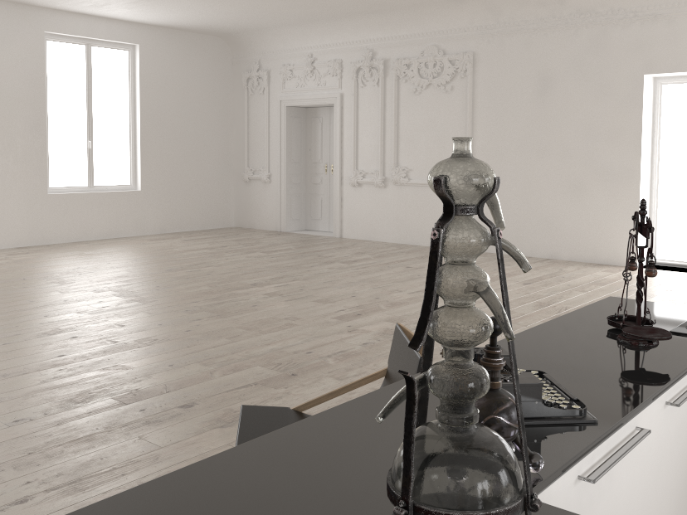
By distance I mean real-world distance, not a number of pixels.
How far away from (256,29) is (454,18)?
13.2 ft

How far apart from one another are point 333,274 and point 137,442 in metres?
5.44

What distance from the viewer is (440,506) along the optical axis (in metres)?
1.12

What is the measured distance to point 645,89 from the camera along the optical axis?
9.67 meters

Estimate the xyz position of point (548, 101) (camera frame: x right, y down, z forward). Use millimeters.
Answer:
(2976, -2259, 10487)

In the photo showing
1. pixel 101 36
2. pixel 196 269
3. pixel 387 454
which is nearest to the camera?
pixel 387 454

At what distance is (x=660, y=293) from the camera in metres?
8.10

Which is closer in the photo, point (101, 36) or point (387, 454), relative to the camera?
point (387, 454)

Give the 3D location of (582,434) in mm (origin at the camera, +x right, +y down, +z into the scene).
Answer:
(537, 397, 1678)

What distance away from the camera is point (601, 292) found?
26.8ft

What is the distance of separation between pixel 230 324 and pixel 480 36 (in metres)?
6.76

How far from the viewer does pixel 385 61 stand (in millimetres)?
12241

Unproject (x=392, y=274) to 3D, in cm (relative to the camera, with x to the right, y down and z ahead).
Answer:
(62, 21, 924)

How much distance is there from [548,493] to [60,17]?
40.2 ft

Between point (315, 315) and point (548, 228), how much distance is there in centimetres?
509

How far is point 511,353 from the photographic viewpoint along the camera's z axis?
1.13m

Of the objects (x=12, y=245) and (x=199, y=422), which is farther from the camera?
(x=12, y=245)

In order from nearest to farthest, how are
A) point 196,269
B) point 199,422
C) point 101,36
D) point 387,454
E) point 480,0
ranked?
point 387,454 → point 199,422 → point 196,269 → point 480,0 → point 101,36

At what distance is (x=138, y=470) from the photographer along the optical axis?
11.7ft

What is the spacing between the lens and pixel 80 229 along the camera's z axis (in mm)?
12459

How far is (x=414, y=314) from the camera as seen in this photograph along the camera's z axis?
22.9ft

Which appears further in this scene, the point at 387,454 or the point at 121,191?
the point at 121,191

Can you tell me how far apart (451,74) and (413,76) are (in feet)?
2.42
